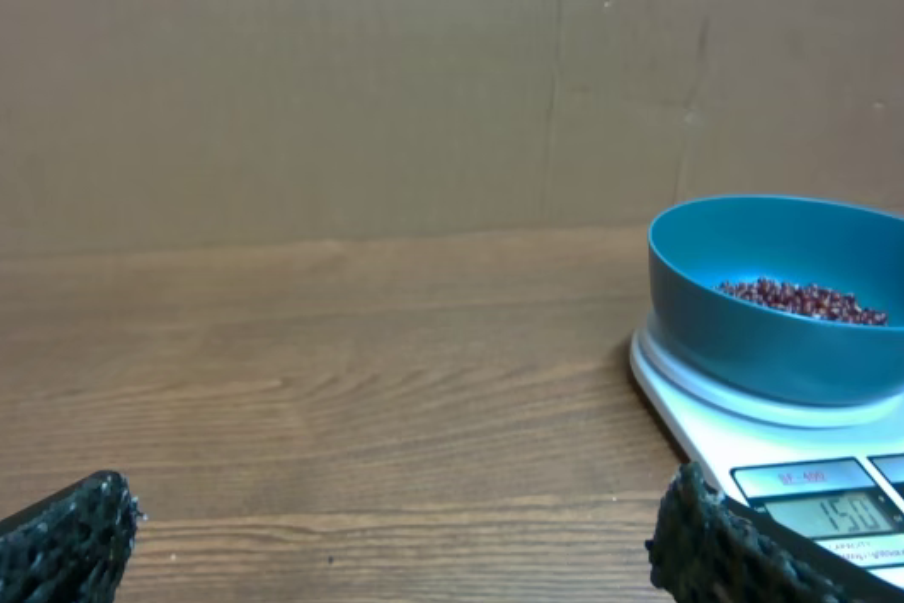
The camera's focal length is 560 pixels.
**How far does the hand have to reach forward to get level with the small white digital scale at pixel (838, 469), in mm? No need to be exact. Digits only.**
145

**Is the display found on the right side of the jaws from the camera's view? Write 1 for yes and 0 for no.**
1

**What distance separates the display from the camera, in mm? No need to be exact. Digits only.**
262

**Identify whether the end effector should move up or down in the wrist image to point at the display.**
down

